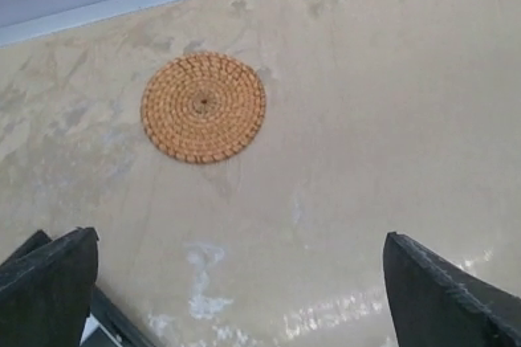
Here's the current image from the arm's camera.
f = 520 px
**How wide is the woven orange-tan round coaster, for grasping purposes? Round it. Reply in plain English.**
Edge to edge, the woven orange-tan round coaster spans 11 cm.

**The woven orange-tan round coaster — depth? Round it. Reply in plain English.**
From where the picture was taken, the woven orange-tan round coaster is about 45 cm away.

